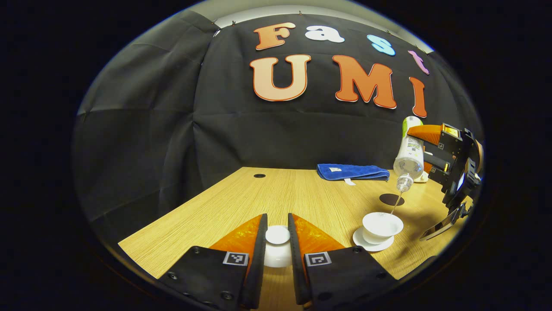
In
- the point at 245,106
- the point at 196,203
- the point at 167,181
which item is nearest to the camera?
the point at 196,203

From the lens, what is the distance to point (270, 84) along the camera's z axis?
0.596m

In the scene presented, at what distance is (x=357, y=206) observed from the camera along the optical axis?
34.0 centimetres

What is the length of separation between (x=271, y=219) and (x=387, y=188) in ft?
1.616

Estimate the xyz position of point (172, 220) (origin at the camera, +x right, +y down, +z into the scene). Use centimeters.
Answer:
(-25.0, 16.9, 22.7)

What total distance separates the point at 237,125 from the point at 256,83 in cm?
26.8

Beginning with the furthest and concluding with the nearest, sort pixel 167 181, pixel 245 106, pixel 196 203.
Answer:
1. pixel 245 106
2. pixel 167 181
3. pixel 196 203

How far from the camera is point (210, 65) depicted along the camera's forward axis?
0.532 metres

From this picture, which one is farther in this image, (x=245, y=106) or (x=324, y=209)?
(x=245, y=106)

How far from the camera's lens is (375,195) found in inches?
15.31

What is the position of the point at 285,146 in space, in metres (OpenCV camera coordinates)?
(0.046, -0.066, 0.694)

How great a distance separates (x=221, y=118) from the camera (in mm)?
638

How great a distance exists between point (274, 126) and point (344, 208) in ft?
1.685

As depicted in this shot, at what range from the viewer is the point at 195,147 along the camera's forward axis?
63.5cm

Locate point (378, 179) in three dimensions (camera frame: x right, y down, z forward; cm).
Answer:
(48.3, 11.2, 51.9)

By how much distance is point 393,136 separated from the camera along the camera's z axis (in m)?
0.540

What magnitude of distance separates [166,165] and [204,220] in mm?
372

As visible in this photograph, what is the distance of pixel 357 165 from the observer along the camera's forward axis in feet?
2.178

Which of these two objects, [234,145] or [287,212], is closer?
[287,212]

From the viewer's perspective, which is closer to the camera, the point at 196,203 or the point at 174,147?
the point at 196,203

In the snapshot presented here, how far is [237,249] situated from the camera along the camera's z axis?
0.078 meters

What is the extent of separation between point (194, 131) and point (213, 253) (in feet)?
2.319

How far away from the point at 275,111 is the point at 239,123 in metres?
0.194
